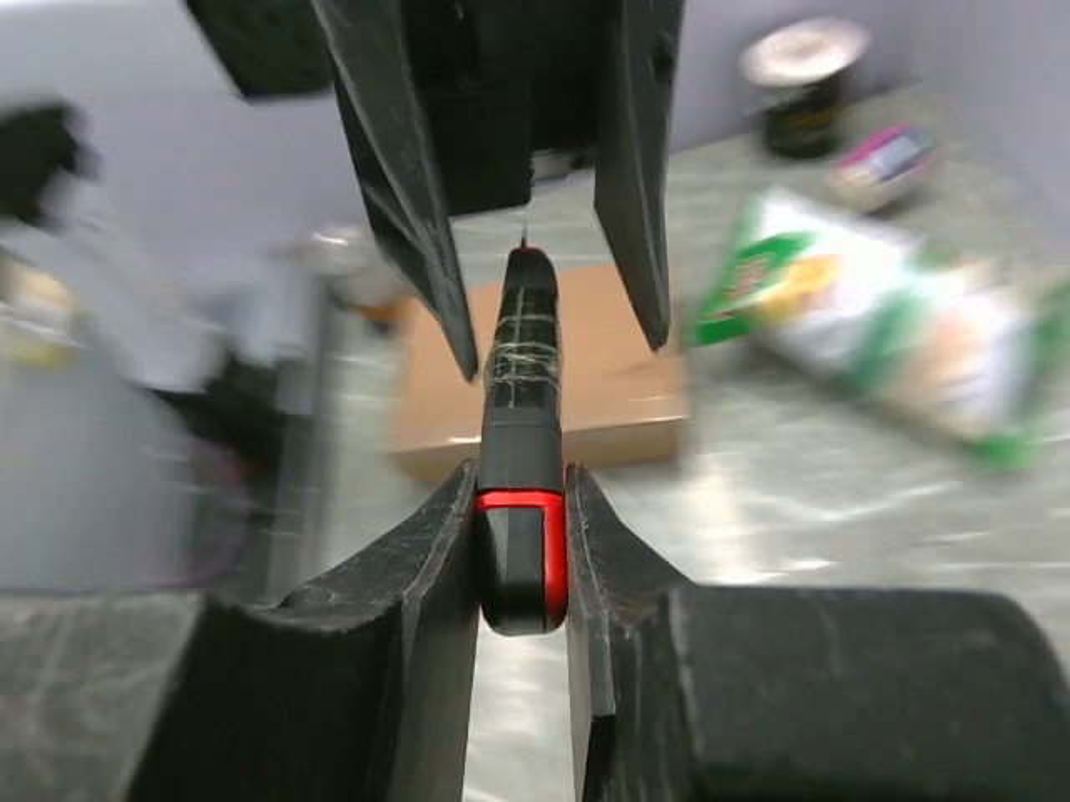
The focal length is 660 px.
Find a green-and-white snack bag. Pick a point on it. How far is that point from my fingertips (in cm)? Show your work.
Where the fingertips would meet: pixel (524, 478), depth ~ 14.9 cm
Green-and-white snack bag: pixel (912, 324), depth ~ 48.0 cm
Ahead = object depth - fingertip depth = 48.0 - 14.9 = 33.1 cm
Right of the fingertips ~ 27.3 cm
Down from the fingertips ~ -7.1 cm
Total distance = sqrt(ahead**2 + right**2 + down**2) = sqrt(33.1**2 + 27.3**2 + (-7.1)**2) = 43.5 cm
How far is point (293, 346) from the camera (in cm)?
77.4
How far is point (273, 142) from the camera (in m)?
0.753
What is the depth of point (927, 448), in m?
0.514
